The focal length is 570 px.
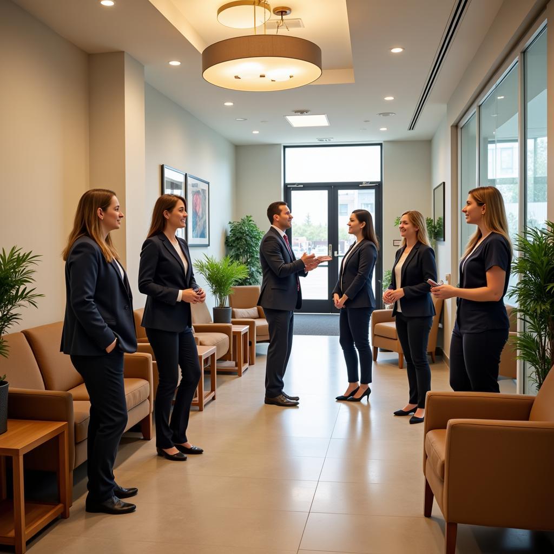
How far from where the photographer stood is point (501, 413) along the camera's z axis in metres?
2.77

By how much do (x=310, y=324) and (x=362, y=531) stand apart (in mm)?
7387

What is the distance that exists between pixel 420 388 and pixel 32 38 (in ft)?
13.2

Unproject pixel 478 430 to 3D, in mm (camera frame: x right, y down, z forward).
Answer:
(817, 624, 2316)

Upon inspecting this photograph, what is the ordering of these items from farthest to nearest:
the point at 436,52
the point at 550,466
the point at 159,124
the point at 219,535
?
the point at 159,124, the point at 436,52, the point at 219,535, the point at 550,466

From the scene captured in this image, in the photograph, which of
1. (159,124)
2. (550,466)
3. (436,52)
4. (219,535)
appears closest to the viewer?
(550,466)

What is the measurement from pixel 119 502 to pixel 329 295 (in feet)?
28.5

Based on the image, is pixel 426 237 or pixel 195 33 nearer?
pixel 426 237

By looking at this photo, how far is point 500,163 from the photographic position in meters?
4.64

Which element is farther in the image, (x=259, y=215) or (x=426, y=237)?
(x=259, y=215)

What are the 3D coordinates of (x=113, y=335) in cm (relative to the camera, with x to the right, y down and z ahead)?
(-82, 29, 287)

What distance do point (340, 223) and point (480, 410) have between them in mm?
8673

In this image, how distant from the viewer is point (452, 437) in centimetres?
234

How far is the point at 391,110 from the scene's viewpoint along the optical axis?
788 centimetres

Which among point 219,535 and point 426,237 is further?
point 426,237

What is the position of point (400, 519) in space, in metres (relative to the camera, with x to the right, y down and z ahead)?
(0.62, 1.21, 2.86)

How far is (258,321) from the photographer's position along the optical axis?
24.1ft

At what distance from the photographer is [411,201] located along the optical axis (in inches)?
412

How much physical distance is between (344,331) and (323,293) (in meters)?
6.38

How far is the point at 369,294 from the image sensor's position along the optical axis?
16.1 feet

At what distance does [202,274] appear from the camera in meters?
7.71

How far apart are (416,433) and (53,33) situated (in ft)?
14.0

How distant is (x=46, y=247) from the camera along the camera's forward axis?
4.53 metres
